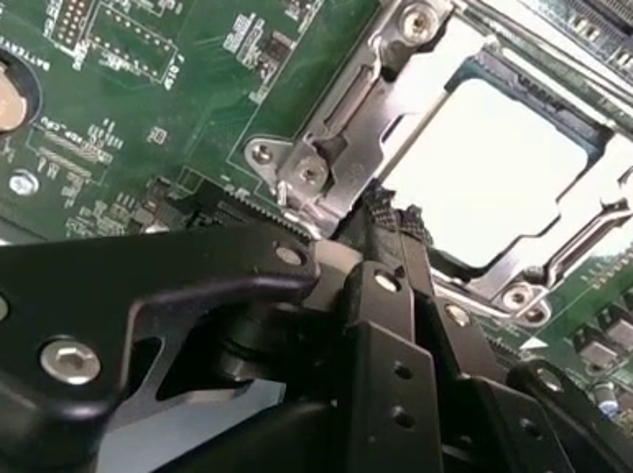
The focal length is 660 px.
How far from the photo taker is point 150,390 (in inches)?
3.73

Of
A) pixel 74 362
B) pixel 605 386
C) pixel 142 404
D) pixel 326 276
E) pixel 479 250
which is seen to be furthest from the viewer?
pixel 605 386

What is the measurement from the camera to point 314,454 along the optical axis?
7.8 cm

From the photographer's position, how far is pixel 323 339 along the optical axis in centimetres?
11.3

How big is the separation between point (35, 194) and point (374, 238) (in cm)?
10.5

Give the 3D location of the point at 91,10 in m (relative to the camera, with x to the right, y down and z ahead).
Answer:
(-0.053, -0.053, 0.157)

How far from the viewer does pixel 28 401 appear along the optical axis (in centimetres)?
6.4

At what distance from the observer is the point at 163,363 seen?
9.5 cm

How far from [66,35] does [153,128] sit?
30mm

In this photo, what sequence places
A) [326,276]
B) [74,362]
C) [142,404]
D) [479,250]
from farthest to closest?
[479,250], [326,276], [142,404], [74,362]

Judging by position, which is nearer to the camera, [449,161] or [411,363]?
[411,363]

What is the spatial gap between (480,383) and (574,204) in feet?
0.274

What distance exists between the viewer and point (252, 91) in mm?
164

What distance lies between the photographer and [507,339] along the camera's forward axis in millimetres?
201

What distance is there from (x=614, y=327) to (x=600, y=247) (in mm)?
26

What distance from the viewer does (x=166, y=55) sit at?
16.2 cm

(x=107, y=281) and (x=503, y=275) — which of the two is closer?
(x=107, y=281)

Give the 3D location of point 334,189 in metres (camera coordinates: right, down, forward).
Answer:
(0.005, -0.012, 0.169)

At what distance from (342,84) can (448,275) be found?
2.42 inches

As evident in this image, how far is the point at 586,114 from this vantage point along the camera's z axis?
15.1 centimetres

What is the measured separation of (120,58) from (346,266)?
81mm

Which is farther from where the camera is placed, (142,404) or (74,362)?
(142,404)

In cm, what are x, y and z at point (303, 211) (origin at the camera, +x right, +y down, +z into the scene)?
(-0.3, -0.7, 17.7)
